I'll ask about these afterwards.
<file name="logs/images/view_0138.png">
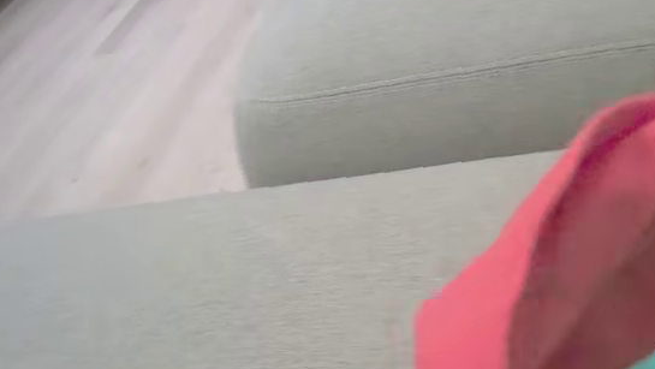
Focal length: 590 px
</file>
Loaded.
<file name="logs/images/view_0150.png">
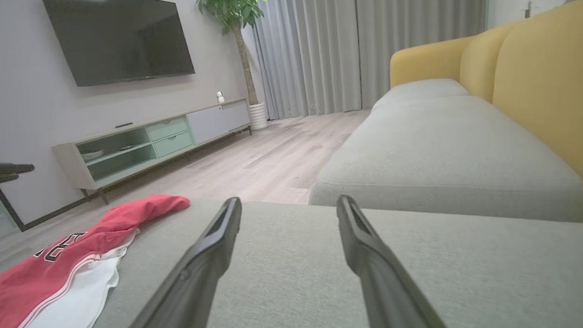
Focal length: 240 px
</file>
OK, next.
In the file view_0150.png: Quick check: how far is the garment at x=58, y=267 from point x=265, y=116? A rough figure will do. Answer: approx 138 in
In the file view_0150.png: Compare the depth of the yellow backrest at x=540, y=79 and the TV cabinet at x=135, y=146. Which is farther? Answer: The TV cabinet, by depth.
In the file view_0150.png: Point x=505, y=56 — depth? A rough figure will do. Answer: Roughly 43 in.
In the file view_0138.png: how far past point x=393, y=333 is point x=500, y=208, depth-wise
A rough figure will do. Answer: 2 in.
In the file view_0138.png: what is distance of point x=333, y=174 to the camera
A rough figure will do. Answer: Estimated at 22 in.
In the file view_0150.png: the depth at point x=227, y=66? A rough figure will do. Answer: Estimated at 138 in.
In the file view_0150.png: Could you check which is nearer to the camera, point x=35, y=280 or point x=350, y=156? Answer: Point x=35, y=280 is closer to the camera.
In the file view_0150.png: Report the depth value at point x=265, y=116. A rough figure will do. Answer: Somewhere near 147 in.
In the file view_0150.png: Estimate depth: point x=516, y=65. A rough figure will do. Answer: It's about 37 in away.
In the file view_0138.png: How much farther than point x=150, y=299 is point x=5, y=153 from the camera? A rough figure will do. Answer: Something like 51 in.
